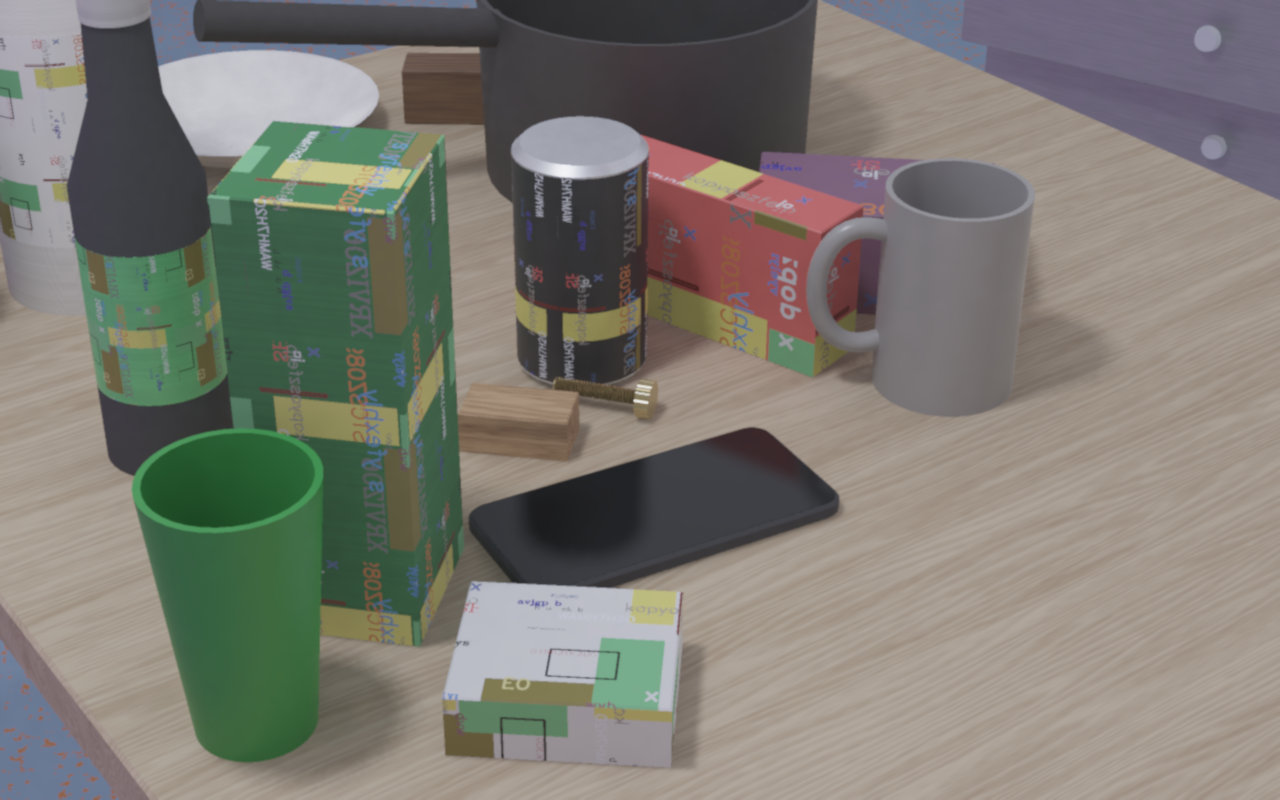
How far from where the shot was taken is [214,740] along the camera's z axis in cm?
76.6

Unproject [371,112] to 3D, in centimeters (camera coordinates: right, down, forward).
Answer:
(-16.5, -17.7, 124.3)

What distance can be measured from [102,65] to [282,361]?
0.17 m

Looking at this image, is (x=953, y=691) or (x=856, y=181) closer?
(x=953, y=691)

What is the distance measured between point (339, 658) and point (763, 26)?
23.00 inches

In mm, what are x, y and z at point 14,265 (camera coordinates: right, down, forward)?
(-330, -71, 1066)

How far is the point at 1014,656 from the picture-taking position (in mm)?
827

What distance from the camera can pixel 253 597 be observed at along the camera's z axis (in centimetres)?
72.1

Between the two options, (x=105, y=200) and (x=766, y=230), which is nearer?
(x=105, y=200)

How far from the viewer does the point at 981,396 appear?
3.229ft

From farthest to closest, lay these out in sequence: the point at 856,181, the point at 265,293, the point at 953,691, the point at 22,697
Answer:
the point at 22,697 → the point at 856,181 → the point at 953,691 → the point at 265,293

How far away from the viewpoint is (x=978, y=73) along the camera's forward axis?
136.6 centimetres

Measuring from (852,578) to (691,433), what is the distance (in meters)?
0.14

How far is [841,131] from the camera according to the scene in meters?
1.28

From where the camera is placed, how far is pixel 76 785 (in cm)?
170.3

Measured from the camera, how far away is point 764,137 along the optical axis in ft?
3.78

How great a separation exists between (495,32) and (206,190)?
0.29 meters
